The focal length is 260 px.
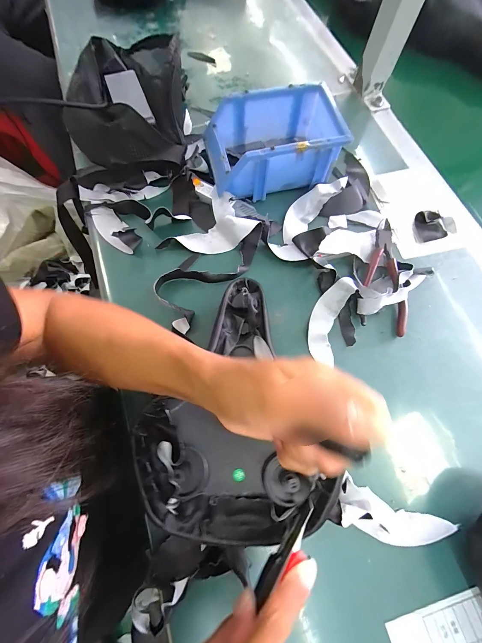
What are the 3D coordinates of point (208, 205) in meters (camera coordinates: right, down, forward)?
(-0.048, -0.170, 0.386)

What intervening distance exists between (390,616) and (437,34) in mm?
1018

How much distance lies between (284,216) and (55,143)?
969 millimetres

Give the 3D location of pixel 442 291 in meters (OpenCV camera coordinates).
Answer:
(0.269, -0.040, 0.353)

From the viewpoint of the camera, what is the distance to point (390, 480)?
0.277 m

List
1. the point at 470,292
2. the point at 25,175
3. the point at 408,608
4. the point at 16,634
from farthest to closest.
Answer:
the point at 25,175
the point at 470,292
the point at 408,608
the point at 16,634

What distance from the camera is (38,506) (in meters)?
0.141

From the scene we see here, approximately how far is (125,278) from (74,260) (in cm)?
47.1

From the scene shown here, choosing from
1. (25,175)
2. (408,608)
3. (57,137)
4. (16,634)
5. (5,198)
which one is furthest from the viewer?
(25,175)

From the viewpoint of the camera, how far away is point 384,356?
322mm

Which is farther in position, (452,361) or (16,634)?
(452,361)

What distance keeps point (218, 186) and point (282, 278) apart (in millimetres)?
155

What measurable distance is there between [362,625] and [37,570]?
279 mm

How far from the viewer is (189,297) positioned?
34.5 cm

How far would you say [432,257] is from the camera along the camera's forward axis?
36.9 cm

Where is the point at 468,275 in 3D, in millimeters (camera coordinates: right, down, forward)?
(312, -63, 362)

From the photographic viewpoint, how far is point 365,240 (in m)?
0.362

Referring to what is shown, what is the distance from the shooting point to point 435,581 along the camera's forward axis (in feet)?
0.827

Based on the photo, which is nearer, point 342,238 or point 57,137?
point 342,238

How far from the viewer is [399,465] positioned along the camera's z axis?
0.282 metres

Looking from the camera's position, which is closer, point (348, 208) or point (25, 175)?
point (348, 208)

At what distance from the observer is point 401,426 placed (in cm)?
29.4

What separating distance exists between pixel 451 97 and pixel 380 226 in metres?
0.643
